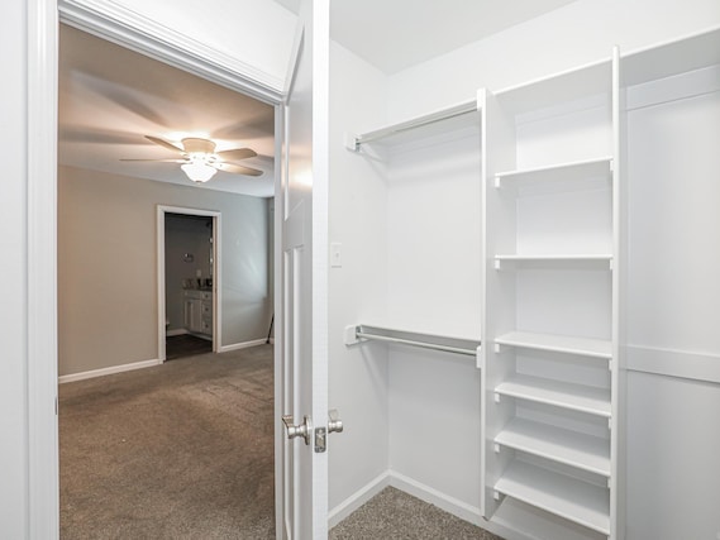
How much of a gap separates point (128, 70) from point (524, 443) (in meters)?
2.88

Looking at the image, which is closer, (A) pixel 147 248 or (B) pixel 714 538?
(B) pixel 714 538

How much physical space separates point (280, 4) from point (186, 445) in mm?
2915

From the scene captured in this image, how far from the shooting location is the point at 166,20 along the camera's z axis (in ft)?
4.08

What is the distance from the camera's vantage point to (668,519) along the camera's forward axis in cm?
147

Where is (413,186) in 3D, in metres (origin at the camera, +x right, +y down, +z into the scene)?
(0.31, -0.49, 2.16)

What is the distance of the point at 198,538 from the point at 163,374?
3003mm

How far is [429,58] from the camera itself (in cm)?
208

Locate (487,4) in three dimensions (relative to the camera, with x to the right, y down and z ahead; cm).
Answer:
(57, -120, 165)

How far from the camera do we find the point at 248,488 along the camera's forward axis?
7.21ft

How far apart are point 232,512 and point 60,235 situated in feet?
12.3

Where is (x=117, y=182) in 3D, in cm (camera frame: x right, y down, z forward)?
(-298, -107, 437)

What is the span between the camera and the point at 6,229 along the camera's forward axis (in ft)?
3.10

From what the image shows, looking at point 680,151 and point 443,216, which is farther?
point 443,216

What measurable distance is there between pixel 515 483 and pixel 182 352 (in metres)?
5.13

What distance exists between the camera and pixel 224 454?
102 inches

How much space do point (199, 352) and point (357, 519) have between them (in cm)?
424

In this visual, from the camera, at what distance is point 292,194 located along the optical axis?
1.29 metres

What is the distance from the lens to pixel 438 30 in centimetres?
183

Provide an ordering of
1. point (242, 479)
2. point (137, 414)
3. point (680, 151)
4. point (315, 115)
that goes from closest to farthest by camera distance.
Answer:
point (315, 115), point (680, 151), point (242, 479), point (137, 414)

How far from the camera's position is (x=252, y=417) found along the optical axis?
3.22 meters

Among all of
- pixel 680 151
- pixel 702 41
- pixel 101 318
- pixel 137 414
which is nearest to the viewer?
pixel 702 41
